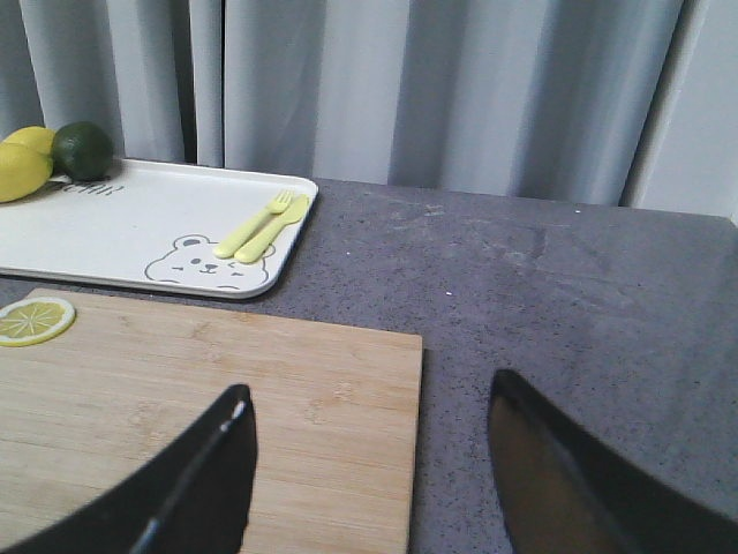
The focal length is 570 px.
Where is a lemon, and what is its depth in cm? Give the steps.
Location: (27, 167)
Opposite edges: (26, 147), (26, 195)
Apparent size = 195 - 147 = 48 px
Actual size ~ 5.3 cm
Distance from the camera = focal length * actual size / apparent size = 570 * 5.3 / 48 = 62.9 cm
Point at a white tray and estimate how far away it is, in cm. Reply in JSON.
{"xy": [144, 227], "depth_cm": 60.7}
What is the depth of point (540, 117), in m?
0.707
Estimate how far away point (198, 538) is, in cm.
7.8
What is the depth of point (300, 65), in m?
0.738
